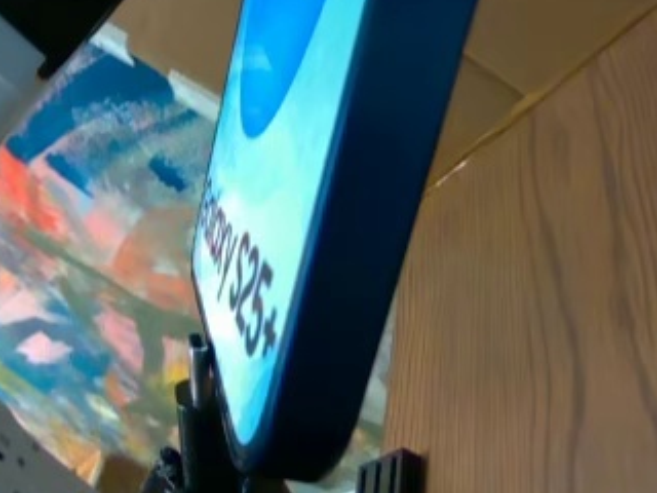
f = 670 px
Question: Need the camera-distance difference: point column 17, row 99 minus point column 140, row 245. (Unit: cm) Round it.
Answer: Approximately -81 centimetres.

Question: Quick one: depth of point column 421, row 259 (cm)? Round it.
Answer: Approximately 77 centimetres.

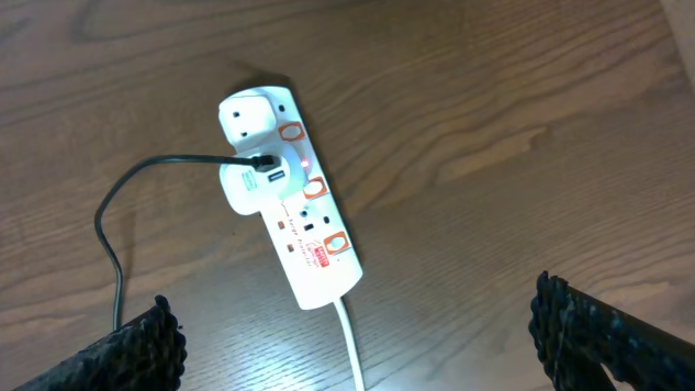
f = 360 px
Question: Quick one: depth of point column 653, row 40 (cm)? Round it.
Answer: Approximately 36 centimetres.

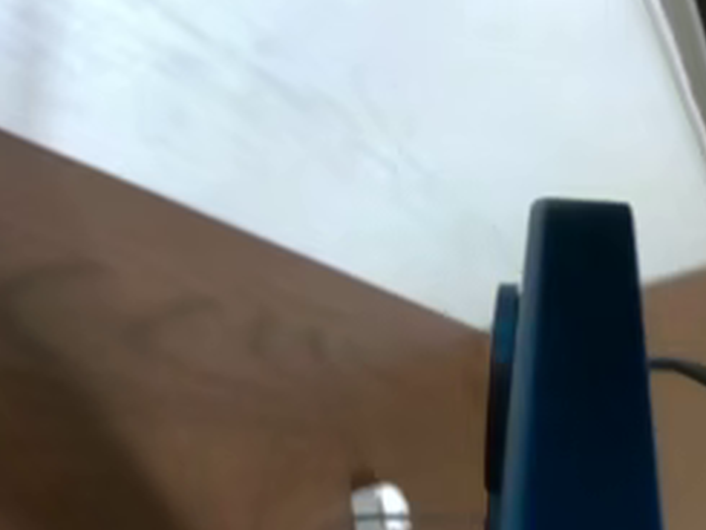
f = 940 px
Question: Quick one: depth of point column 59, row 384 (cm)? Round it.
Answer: Approximately 56 centimetres.

